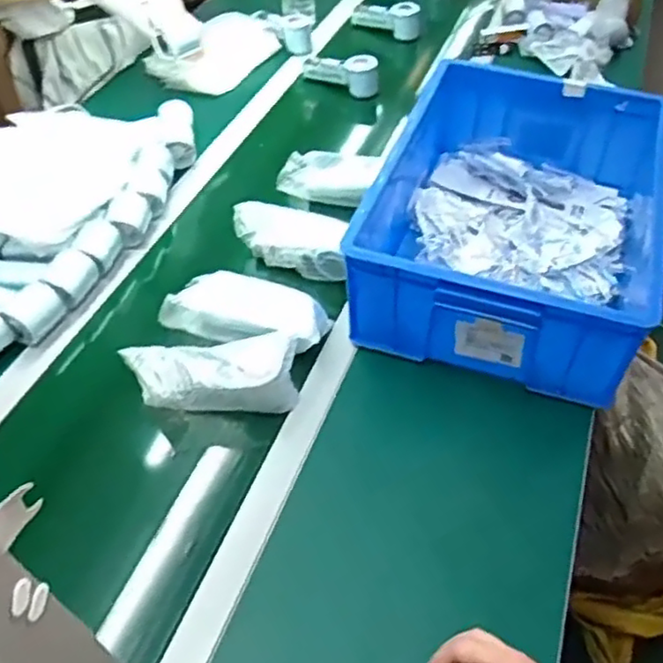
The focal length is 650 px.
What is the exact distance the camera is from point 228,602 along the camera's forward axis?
2.129ft

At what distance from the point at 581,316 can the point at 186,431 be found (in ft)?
1.564

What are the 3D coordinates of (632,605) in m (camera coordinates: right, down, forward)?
(0.573, 0.520, 1.197)

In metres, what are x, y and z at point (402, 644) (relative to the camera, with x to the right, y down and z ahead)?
(0.083, 0.356, 0.745)

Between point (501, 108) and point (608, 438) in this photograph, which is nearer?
point (501, 108)

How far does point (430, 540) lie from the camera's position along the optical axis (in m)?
0.796

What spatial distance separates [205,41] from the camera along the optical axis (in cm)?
127.8

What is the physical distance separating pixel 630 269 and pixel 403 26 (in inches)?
32.08

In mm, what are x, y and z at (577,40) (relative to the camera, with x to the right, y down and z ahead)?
(496, -586, 1261)

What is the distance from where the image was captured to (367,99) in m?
1.217

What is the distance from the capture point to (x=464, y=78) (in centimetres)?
98.7

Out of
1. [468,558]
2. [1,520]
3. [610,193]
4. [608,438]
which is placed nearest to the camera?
[1,520]

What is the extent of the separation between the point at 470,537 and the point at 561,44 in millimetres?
970

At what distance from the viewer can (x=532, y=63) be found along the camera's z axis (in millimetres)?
1272

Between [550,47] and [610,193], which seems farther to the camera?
[550,47]

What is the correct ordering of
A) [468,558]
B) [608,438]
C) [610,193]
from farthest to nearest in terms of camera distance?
[608,438] > [610,193] > [468,558]

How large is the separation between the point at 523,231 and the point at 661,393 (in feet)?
1.759

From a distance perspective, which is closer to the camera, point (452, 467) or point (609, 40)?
point (452, 467)

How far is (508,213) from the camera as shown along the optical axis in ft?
3.069

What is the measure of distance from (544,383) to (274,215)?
0.427m

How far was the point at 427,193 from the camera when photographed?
3.148 feet

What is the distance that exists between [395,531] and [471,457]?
0.130 m

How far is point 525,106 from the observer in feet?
3.183
